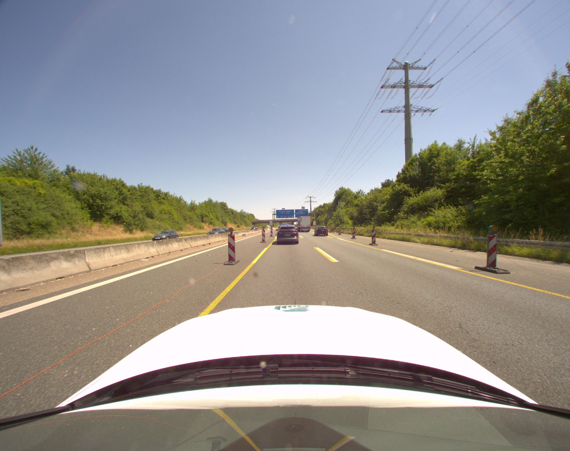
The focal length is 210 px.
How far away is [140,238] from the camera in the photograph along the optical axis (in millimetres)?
35910

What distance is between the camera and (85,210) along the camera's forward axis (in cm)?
3330

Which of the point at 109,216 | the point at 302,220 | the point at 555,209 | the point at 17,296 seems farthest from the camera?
the point at 302,220

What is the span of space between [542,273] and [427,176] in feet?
90.1

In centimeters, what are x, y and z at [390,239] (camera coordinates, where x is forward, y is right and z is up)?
(2309, 1103, -158)

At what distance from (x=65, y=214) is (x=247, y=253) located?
32.4m

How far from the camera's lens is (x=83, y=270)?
720cm

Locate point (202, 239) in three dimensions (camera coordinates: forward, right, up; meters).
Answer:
(18.01, -7.32, -1.27)

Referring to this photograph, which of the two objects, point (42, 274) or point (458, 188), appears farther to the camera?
point (458, 188)

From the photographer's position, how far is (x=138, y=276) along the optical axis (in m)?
6.59

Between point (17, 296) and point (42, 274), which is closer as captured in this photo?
point (17, 296)

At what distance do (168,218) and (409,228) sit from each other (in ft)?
180

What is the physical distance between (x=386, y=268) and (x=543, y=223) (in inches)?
516

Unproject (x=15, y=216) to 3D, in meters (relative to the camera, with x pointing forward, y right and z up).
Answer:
(14.13, -18.14, 0.48)

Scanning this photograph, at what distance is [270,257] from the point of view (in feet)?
33.6

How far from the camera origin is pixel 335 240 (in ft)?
71.9

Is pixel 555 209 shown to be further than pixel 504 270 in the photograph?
Yes

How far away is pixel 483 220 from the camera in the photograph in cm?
1760

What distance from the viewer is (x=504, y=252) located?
1101 cm

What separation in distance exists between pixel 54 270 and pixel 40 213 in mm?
28392

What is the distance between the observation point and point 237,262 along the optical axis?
8885mm

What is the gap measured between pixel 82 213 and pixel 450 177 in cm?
5059

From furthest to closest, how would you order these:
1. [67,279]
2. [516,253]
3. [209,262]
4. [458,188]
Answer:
[458,188], [516,253], [209,262], [67,279]
